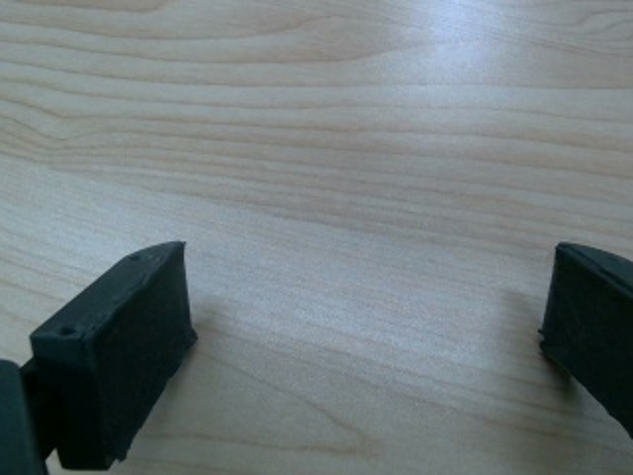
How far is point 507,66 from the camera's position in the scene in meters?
0.140

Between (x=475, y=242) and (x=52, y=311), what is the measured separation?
10.7 centimetres

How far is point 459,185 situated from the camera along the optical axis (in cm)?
11.9

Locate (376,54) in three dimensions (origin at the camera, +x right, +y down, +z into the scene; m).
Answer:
(0.021, -0.062, 0.145)

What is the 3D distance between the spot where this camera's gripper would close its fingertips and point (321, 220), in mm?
16

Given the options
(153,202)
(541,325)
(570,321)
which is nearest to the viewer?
(570,321)

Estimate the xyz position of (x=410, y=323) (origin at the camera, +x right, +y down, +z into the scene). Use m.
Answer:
(0.022, 0.020, 0.101)

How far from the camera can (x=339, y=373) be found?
96mm

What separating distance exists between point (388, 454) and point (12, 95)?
0.154m

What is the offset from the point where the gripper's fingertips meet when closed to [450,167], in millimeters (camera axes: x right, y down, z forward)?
(25, -27, 10)

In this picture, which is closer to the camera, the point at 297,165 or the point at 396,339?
the point at 396,339

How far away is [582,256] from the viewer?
77 millimetres

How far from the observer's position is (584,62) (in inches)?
5.51

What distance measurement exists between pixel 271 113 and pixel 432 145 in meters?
0.050

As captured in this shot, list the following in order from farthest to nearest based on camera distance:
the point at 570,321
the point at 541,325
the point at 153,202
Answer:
1. the point at 153,202
2. the point at 541,325
3. the point at 570,321

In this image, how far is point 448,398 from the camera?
9.3 centimetres

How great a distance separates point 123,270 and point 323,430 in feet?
0.171

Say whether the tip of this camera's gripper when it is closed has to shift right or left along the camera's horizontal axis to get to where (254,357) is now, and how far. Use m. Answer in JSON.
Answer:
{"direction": "left", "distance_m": 0.027}

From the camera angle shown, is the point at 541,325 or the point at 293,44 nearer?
the point at 541,325

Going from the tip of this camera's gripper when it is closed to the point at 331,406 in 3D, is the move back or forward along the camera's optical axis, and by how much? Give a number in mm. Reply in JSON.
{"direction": "back", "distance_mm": 19}

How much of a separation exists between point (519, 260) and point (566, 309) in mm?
30

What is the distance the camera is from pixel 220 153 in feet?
0.416

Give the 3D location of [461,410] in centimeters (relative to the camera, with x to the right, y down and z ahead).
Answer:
(3.1, 3.7, 9.2)

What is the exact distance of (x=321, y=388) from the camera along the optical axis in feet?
0.312

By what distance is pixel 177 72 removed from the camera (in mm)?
144

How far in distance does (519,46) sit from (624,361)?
118 mm
